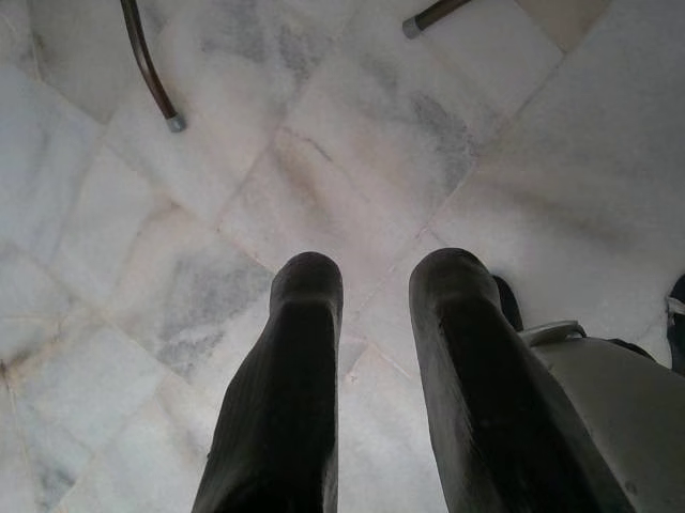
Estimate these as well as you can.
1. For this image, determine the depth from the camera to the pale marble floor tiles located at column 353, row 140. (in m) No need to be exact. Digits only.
0.60
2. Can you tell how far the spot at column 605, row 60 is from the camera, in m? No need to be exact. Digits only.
0.54
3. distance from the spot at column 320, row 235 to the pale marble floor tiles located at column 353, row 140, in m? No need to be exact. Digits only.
0.14
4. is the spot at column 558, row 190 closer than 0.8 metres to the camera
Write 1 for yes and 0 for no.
1
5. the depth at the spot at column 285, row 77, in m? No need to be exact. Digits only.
0.61
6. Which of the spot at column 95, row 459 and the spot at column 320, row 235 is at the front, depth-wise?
spot at column 320, row 235
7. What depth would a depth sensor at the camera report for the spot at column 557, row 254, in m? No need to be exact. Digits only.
0.56
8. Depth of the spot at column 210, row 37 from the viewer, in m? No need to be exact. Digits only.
0.63
